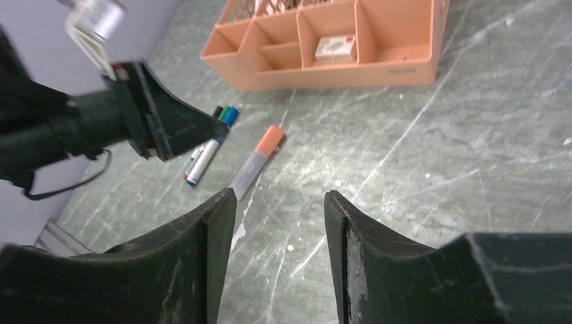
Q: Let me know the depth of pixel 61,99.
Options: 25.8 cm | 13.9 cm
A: 25.8 cm
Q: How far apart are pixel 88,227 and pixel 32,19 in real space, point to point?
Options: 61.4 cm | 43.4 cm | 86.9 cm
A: 43.4 cm
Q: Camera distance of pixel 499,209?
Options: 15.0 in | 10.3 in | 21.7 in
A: 10.3 in
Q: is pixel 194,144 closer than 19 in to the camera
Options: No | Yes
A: Yes
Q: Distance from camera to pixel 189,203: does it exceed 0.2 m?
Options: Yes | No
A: Yes
